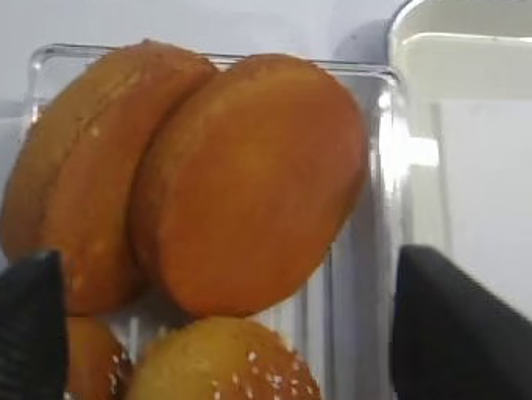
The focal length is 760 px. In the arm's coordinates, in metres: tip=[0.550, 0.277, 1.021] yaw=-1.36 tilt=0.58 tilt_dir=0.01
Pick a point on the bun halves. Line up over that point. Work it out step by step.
Bun halves: at (250, 182)
Where the gripper would land: (164, 319)
Offset right in the image ≈ 0.026 m
Offset up in the image ≈ 0.045 m
Image right, in the arm's axes = (cos(yaw), sin(yaw)) = (cos(-1.36), sin(-1.36)) = (0.209, -0.978)
Image up, in the arm's axes = (-sin(yaw), cos(yaw)) = (0.978, 0.209)
Move = offset right × image right + offset up × image up = 0.026 × (0.209, -0.978) + 0.045 × (0.978, 0.209) = (0.049, -0.016) m
Goal = tip + move = (0.550, 0.277) + (0.049, -0.016) = (0.599, 0.261) m
Length of the move = √(0.049² + (-0.016)²) = 0.052 m
Lined up to begin with (within 0.02 m)? 0.052 ≥ 0.02, so no
